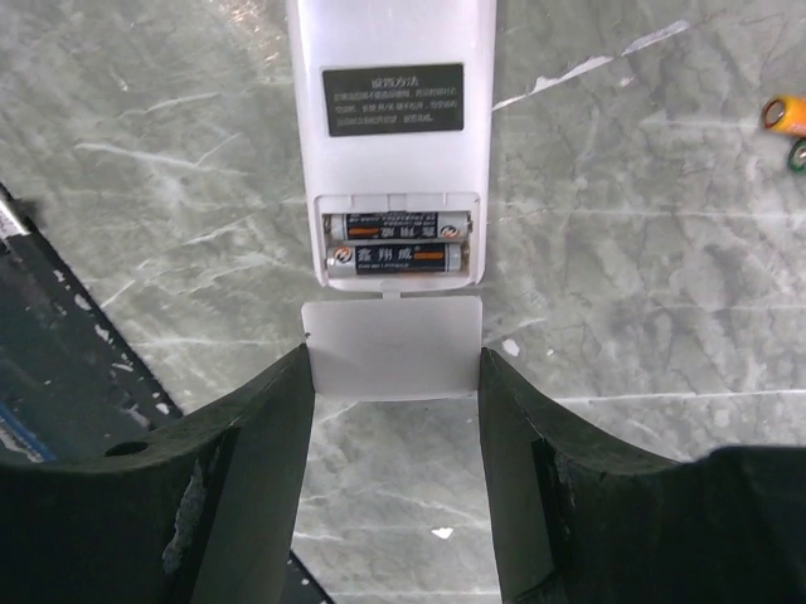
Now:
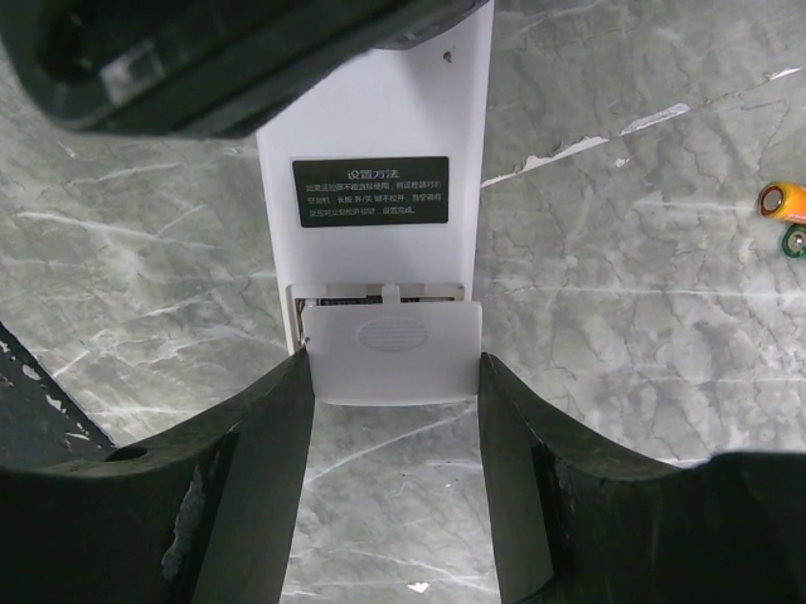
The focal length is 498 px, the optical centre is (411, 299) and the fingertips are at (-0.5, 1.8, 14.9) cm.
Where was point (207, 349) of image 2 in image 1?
[241, 277]
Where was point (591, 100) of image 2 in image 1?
[594, 20]
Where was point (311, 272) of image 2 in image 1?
[338, 183]
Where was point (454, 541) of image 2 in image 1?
[476, 483]
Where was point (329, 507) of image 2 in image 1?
[355, 444]
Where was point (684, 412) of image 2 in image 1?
[700, 342]
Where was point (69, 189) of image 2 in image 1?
[121, 120]
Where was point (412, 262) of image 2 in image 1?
[431, 172]
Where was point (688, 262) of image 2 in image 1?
[695, 182]
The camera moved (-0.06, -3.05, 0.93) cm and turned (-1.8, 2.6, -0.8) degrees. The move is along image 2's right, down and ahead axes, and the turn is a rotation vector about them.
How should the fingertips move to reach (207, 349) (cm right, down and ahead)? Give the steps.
Match in image 1: (241, 277)
Lens distortion: small
Corrected for the turn = (241, 277) rotated by (1.8, -2.6, 0.8) degrees = (215, 258)
Shift in y = 258 − 349 = -91 px
Pixels from centre = 258 − 299 = -41 px
Depth = (focal length × move down − pixels from centre × move ahead) ÷ shift = (498 × (-3.05) − (-41) × 0.93) ÷ (-91) = (-1518.9 − (-38.13)) ÷ (-91) = -1480.77 ÷ (-91) = 16.3 cm
Right of the camera = (x − centre x) × depth ÷ focal length = (207 − 411) × 16.3 ÷ 498 = -6.7 cm
Down from the camera = (y − centre y) × depth ÷ focal length = (349 − 299) × 16.3 ÷ 498 = 1.6 cm
Offset = (right, down, depth) − fingertips = (-6.7, 1.6, 16.3) − (-0.5, 1.8, 14.9) = (-6.2, -0.2, 1.4) cm
Between the fingers? no
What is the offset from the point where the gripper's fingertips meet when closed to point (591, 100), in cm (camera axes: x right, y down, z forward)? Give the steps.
Match in image 1: (594, 20)
Lens distortion: small
Corrected for the turn = (594, 20) rotated by (1.8, -2.6, 0.8) degrees = (576, 6)
Shift in y = 6 − 100 = -94 px
Pixels from centre = 6 − 299 = -293 px
Depth = (focal length × move down − pixels from centre × move ahead) ÷ shift = (498 × (-3.05) − (-293) × 0.93) ÷ (-94) = (-1518.9 − (-272.49)) ÷ (-94) = -1246.41 ÷ (-94) = 13.3 cm
Right of the camera = (x − centre x) × depth ÷ focal length = (591 − 411) × 13.3 ÷ 498 = 4.8 cm
Down from the camera = (y − centre y) × depth ÷ focal length = (100 − 299) × 13.3 ÷ 498 = -5.3 cm
Offset = (right, down, depth) − fingertips = (4.8, -5.3, 13.3) − (-0.5, 1.8, 14.9) = (5.3, -7.1, -1.6) cm
Between the fingers? no
